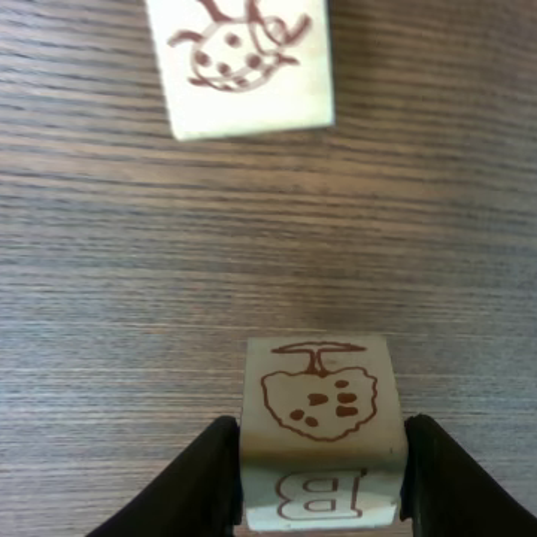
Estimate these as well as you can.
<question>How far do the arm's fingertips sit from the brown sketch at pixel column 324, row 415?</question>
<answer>~8 millimetres.</answer>
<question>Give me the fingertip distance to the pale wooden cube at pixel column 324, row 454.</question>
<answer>~10 millimetres.</answer>
